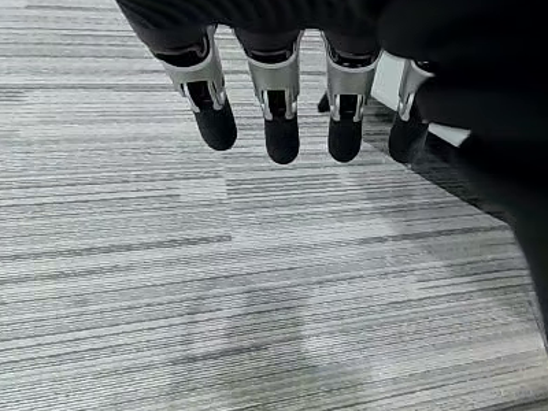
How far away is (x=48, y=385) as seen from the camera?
0.535 m

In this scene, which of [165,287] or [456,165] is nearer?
[456,165]

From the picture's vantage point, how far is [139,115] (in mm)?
725

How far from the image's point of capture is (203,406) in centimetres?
54.3

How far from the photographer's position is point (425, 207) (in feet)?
2.372

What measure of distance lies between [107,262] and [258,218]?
8.73 inches

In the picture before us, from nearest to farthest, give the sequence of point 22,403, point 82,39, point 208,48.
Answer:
1. point 208,48
2. point 22,403
3. point 82,39

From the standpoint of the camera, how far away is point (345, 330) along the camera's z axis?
0.609 metres

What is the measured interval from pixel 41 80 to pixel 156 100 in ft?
0.574

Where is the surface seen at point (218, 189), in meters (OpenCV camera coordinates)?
(-0.086, -0.023, 0.683)

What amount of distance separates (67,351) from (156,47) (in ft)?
1.786

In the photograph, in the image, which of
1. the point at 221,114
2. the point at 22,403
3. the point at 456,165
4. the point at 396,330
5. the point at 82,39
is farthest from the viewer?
the point at 82,39

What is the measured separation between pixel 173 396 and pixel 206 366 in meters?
0.053

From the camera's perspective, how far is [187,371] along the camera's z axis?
0.559 m

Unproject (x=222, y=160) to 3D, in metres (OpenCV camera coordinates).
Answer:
(-0.081, -0.070, 0.708)

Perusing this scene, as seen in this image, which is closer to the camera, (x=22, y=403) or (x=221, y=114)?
(x=221, y=114)

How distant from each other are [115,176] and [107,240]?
0.104 meters

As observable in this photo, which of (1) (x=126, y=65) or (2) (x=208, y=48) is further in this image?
(1) (x=126, y=65)

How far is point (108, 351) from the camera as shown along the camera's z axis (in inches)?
22.04

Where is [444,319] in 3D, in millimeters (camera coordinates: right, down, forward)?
(264, 177, 636)

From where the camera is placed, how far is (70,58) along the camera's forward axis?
0.756 metres

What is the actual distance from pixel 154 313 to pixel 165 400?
0.376 ft

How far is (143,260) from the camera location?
0.617 m
